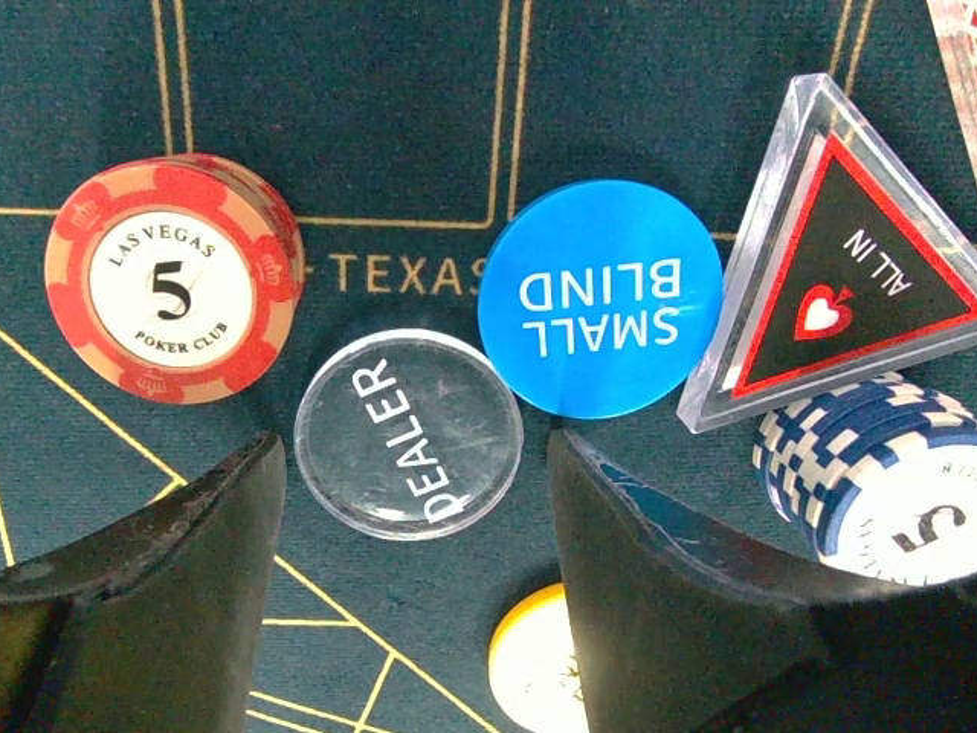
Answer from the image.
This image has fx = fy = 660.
Measured across, the blue disc at [600, 298] comes to 0.049 metres.
Measured across, the orange-red chip at [173, 281] comes to 0.040 metres.
Measured from the camera, the triangular marker at [866, 290] is 0.129 metres away.
